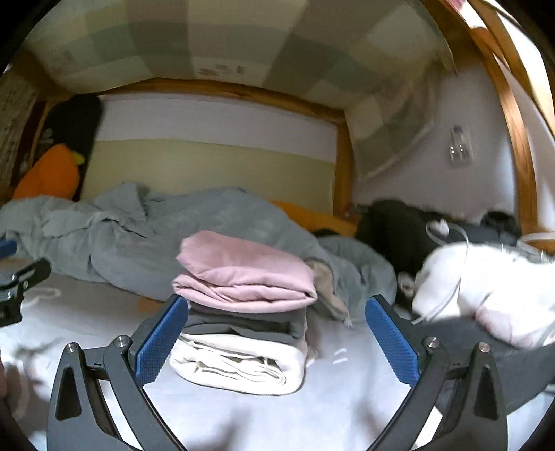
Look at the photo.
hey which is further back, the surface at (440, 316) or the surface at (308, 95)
The surface at (308, 95)
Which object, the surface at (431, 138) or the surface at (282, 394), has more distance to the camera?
The surface at (431, 138)
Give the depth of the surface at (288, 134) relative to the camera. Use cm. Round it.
Approx. 110 centimetres
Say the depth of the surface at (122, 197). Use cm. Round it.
Approx. 72 centimetres
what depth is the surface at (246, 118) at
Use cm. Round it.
Approx. 102 centimetres
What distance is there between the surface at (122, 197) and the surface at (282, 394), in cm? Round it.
Approx. 91 centimetres
